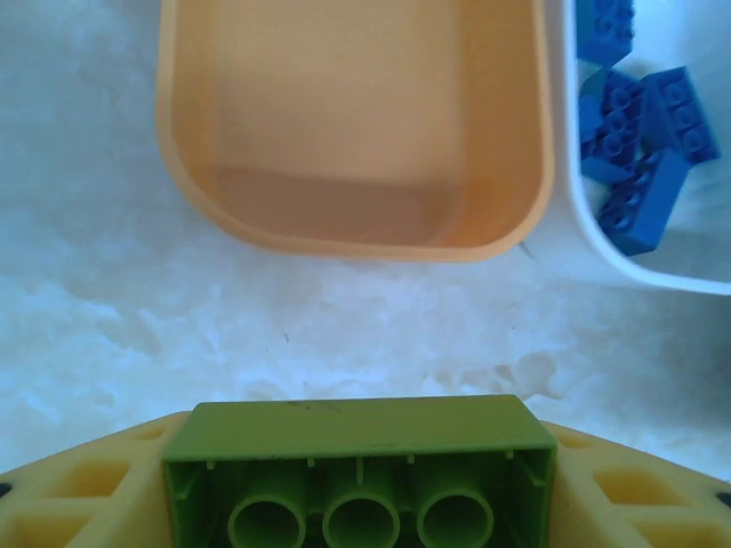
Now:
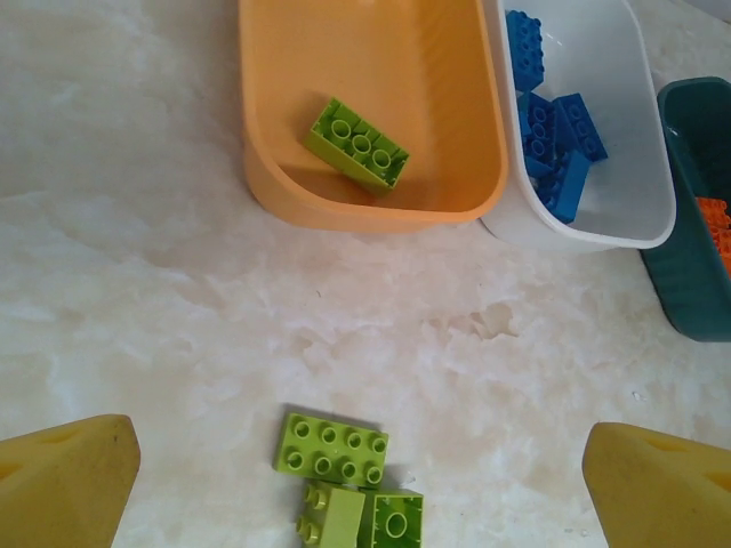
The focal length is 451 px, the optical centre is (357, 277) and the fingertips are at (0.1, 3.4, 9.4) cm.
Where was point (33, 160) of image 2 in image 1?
out of view
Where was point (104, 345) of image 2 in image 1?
[4, 394]
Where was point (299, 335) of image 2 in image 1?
[256, 389]
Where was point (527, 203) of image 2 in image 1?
[579, 232]
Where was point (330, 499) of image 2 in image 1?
out of view
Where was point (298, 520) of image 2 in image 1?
out of view
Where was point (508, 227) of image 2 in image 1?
[558, 255]
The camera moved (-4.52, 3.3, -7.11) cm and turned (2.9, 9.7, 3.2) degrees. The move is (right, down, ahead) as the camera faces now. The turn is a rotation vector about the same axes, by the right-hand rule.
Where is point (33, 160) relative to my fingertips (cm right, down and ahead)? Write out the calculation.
In image 1: out of view, so can't triangulate
Depth ≈ 23.2 cm
Right of the camera ≈ -16.9 cm
Down from the camera ≈ -6.1 cm
Offset = (right, down, depth) − fingertips = (-16.9, -6.1, 23.2) − (0.1, 3.4, 9.4) = (-17.0, -9.5, 13.8) cm
Between the fingers? no
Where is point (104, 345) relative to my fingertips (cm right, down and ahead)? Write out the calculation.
In image 1: (4, 394)
Lens distortion: small
Corrected for the turn = (4, 394) rotated by (-2.9, -9.7, -3.2) degrees = (-138, 467)
Disparity in x = -138 − 104 = -242 px
Pixels from centre = -138 − 357 = -495 px
Depth = (focal length × move right − pixels from centre × move ahead) / disparity = (451 × (-4.52) − (-495) × (-7.11)) / (-242) = (-2038.52 − 3519.45) / (-242) = -5557.97 / (-242) = 23.0 cm
Right of the camera ≈ -13.1 cm
Down from the camera ≈ 3.5 cm
Offset = (right, down, depth) − fingertips = (-13.1, 3.5, 23.0) − (0.1, 3.4, 9.4) = (-13.2, 0.1, 13.6) cm
Between the fingers? no
